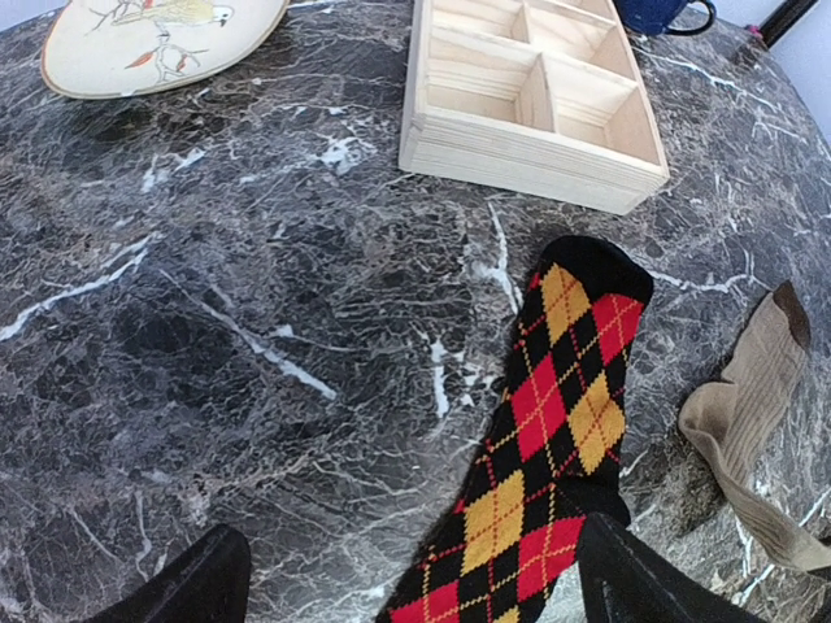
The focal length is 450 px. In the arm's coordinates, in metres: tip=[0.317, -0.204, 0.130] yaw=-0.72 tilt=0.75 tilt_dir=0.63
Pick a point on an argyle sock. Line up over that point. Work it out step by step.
Argyle sock: at (488, 565)
Going straight down, the gripper lands at: (366, 498)
Error right in the picture ≈ 0.061 m
Error up in the picture ≈ -0.039 m
Picture right, in the arm's axes = (cos(yaw), sin(yaw)) = (cos(-0.72), sin(-0.72)) = (0.752, -0.659)
Picture up, in the arm's axes = (-sin(yaw), cos(yaw)) = (0.659, 0.752)
Move = error right · picture right + error up · picture up = 0.061 · (0.752, -0.659) + (-0.039) · (0.659, 0.752) = (0.020, -0.070) m
Target = tip + move = (0.317, -0.204) + (0.020, -0.070) = (0.337, -0.274) m
Length of the move = √(0.020² + (-0.070)²) = 0.073 m
Lined up before the move (within 0.02 m)? 0.073 ≥ 0.02, so no
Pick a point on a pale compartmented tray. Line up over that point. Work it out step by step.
Pale compartmented tray: at (526, 100)
Going straight down, the gripper lands at: (366, 498)
Error right in the picture ≈ 0.098 m
Error up in the picture ≈ 0.235 m
Picture right, in the arm's axes = (cos(yaw), sin(yaw)) = (cos(-0.72), sin(-0.72)) = (0.752, -0.659)
Picture up, in the arm's axes = (-sin(yaw), cos(yaw)) = (0.659, 0.752)
Move = error right · picture right + error up · picture up = 0.098 · (0.752, -0.659) + 0.235 · (0.659, 0.752) = (0.229, 0.112) m
Target = tip + move = (0.317, -0.204) + (0.229, 0.112) = (0.546, -0.092) m
Length of the move = √(0.229² + 0.112²) = 0.255 m
Lined up before the move (within 0.02 m)? 0.255 ≥ 0.02, so no
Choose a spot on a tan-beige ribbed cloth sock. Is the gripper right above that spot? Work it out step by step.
Tan-beige ribbed cloth sock: at (729, 418)
Going straight down, the gripper lands at: (366, 498)
Error right in the picture ≈ 0.252 m
Error up in the picture ≈ 0.025 m
Picture right, in the arm's axes = (cos(yaw), sin(yaw)) = (cos(-0.72), sin(-0.72)) = (0.752, -0.659)
Picture up, in the arm's axes = (-sin(yaw), cos(yaw)) = (0.659, 0.752)
Move = error right · picture right + error up · picture up = 0.252 · (0.752, -0.659) + 0.025 · (0.659, 0.752) = (0.206, -0.147) m
Target = tip + move = (0.317, -0.204) + (0.206, -0.147) = (0.523, -0.351) m
Length of the move = √(0.206² + (-0.147)²) = 0.253 m
Lined up (within 0.02 m)? 0.253 ≥ 0.02, so no
